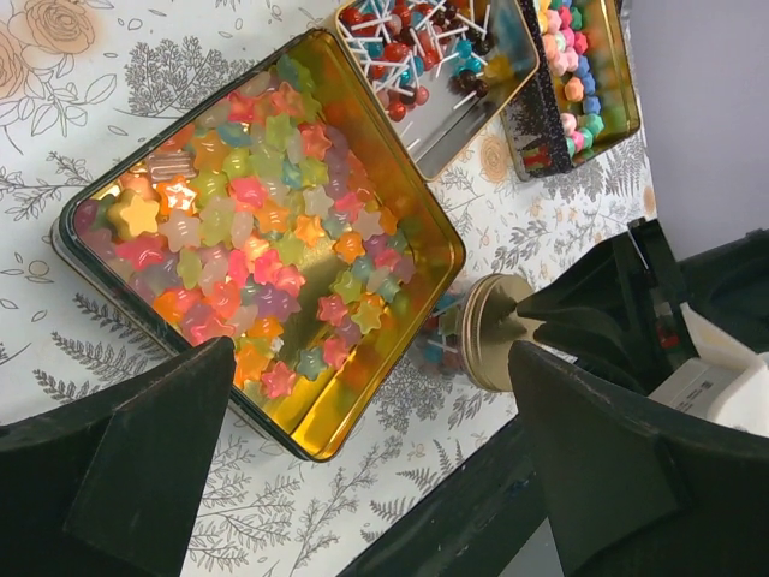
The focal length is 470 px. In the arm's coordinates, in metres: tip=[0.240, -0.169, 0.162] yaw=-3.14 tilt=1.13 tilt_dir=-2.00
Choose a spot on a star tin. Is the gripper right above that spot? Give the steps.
Star tin: pixel (71, 224)
Spot straight below the gripper: (199, 341)
Error right in the image ≈ -0.070 m
Error up in the image ≈ 0.046 m
Image right, in the arm's axes = (cos(yaw), sin(yaw)) = (cos(-3.14), sin(-3.14)) = (-1.000, -0.002)
Image up, in the arm's axes = (-sin(yaw), cos(yaw)) = (0.002, -1.000)
Move = error right · image right + error up · image up = -0.070 · (-1.000, -0.002) + 0.046 · (0.002, -1.000) = (0.070, -0.046) m
New position = tip + move = (0.240, -0.169) + (0.070, -0.046) = (0.310, -0.215) m
Distance to move = √(0.070² + (-0.046)²) = 0.084 m
Lined up (within 0.02 m)? 0.084 ≥ 0.02, so no
